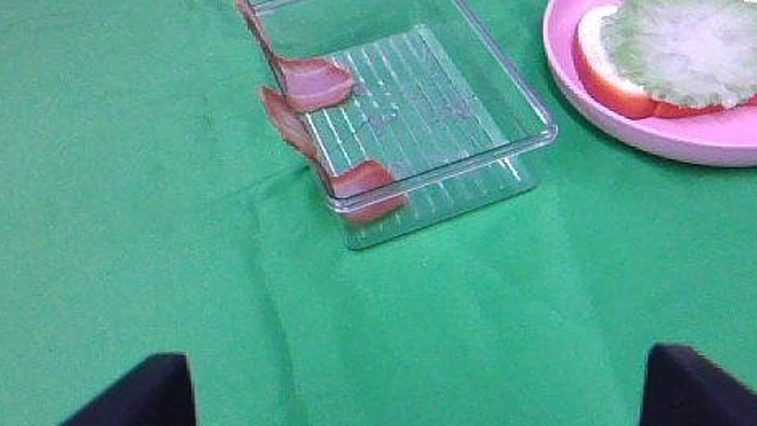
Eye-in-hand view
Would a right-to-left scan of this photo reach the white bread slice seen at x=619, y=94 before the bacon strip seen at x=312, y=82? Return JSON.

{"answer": "yes"}

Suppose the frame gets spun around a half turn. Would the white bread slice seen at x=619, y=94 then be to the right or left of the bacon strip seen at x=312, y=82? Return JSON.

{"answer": "left"}

